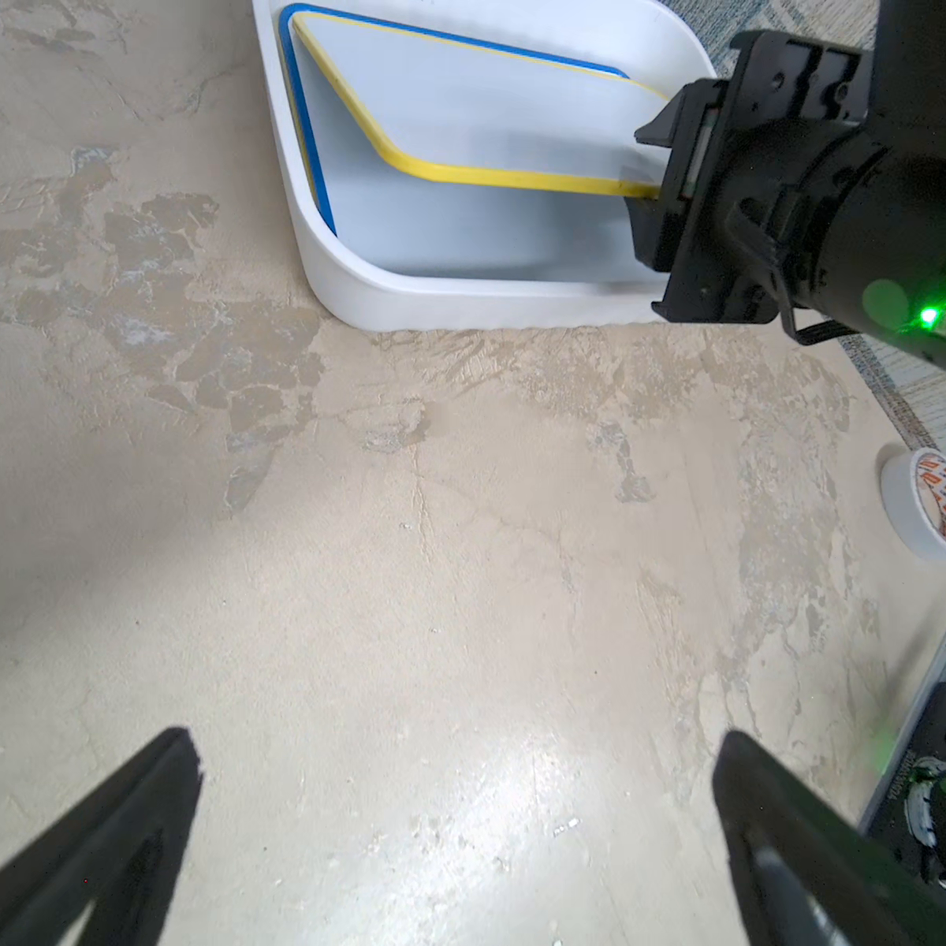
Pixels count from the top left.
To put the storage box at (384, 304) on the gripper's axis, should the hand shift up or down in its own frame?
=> up
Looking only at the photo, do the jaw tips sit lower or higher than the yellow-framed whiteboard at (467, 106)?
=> lower
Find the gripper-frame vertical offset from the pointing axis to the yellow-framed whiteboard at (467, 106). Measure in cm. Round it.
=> up by 12 cm
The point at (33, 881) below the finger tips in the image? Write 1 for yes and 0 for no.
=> 1
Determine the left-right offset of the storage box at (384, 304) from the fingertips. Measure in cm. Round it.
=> left by 4 cm
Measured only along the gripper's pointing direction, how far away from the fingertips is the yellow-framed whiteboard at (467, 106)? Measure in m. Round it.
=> 0.34 m
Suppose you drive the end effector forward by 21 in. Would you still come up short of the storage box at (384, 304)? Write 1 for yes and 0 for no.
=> 0
